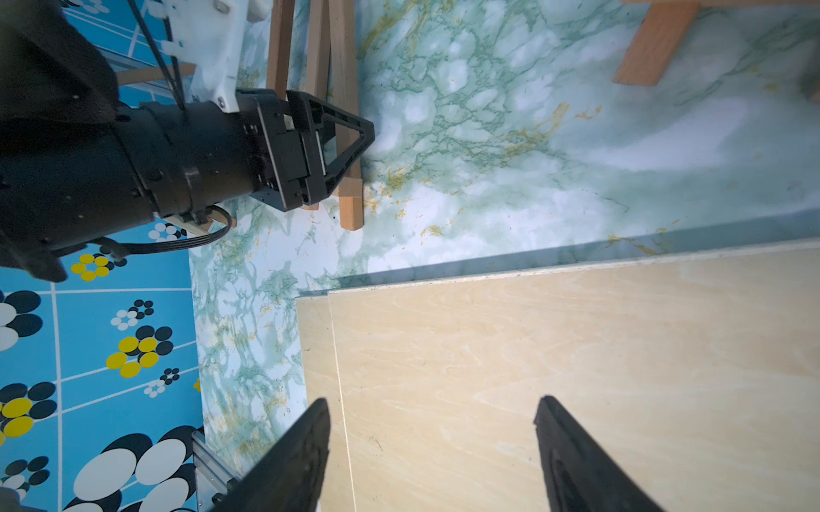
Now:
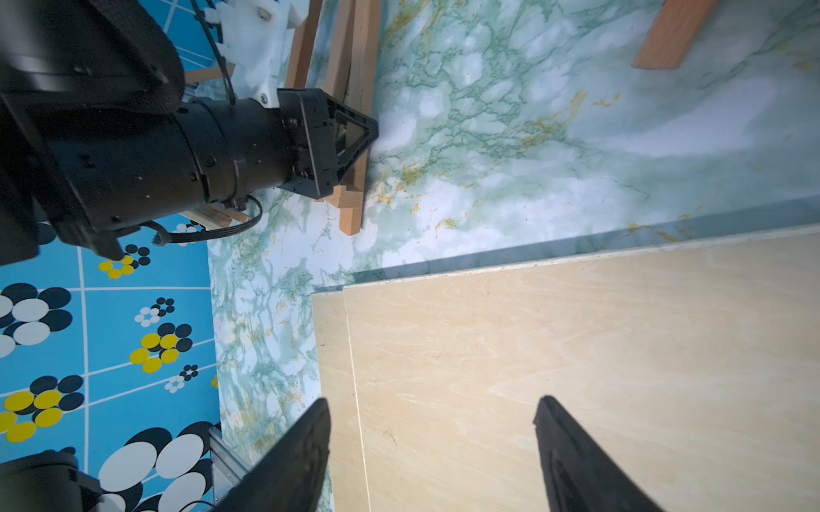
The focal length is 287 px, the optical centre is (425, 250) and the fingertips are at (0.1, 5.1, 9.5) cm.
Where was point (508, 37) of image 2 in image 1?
[492, 45]
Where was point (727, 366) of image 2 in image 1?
[699, 377]
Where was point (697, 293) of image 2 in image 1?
[672, 306]
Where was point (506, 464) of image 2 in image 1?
[489, 470]
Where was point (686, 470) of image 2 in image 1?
[659, 475]
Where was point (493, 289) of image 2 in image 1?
[477, 297]
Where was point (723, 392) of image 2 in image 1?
[695, 402]
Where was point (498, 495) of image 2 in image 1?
[482, 500]
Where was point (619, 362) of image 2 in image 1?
[598, 371]
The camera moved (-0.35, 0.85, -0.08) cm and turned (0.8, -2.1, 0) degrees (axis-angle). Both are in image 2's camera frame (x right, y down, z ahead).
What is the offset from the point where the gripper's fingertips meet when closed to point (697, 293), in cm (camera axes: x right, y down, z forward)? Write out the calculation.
In image 1: (672, 306)
Lens distortion: small
Without the rotation = (672, 306) rotated by (-0.8, 2.1, 0) degrees = (692, 312)
Parallax in y = 312 - 293 = 19 px
Pixels from centre = 312 - 250 = 62 px
Depth = (focal length * move down - pixels from centre * move ahead) / parallax = (287 * 0.85 - 62 * (-0.08)) / 19 = (243.95 - (-4.96)) / 19 = 248.91 / 19 = 13.1 cm
Right of the camera: about 12.4 cm
Down from the camera: about 1.8 cm
Offset = (right, down, depth) - fingertips = (12.4, 1.8, 13.1) - (0.1, 5.1, 9.5) = (12.3, -3.3, 3.6) cm
Between the fingers? no
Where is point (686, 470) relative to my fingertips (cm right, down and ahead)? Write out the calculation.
In image 1: (659, 475)
Lens distortion: small, but non-square pixels can throw off triangulation
Estimated depth: about 14.6 cm
Right of the camera: about 13.2 cm
Down from the camera: about 10.5 cm
Offset = (right, down, depth) - fingertips = (13.2, 10.5, 14.6) - (0.1, 5.1, 9.5) = (13.1, 5.4, 5.1) cm
Between the fingers? no
